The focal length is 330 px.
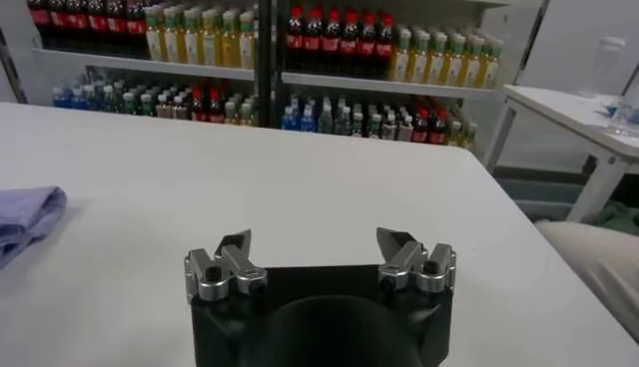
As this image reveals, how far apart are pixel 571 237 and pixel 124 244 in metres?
0.76

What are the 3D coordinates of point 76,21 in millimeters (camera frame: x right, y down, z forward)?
(-935, -629, 1243)

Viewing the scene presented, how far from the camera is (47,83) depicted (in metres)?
1.39

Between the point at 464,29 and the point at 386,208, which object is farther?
the point at 464,29

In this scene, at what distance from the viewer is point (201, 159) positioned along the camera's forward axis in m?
0.49

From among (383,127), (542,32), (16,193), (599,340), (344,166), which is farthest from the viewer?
(542,32)

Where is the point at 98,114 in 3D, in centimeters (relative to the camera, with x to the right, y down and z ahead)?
(-41.2, -13.4, 60.2)

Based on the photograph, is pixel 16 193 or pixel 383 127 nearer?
pixel 16 193

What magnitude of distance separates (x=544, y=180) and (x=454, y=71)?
1510mm

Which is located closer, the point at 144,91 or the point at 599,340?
the point at 599,340

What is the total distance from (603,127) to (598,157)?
0.09 m

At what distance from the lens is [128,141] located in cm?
52.2

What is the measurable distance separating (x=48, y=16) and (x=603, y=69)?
6.601 feet

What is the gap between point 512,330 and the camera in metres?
0.28

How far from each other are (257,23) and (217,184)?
936mm

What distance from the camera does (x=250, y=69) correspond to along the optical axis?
1324 millimetres

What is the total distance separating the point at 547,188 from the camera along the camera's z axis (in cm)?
225.6

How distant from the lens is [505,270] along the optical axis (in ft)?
1.13

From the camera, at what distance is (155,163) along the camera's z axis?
470 millimetres

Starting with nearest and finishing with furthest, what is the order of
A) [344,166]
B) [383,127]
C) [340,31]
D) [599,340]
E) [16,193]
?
[599,340]
[16,193]
[344,166]
[340,31]
[383,127]

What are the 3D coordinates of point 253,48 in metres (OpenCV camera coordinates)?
(-0.276, -0.548, 1.299)

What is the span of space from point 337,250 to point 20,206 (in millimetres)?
328

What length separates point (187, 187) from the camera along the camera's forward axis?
0.42 metres
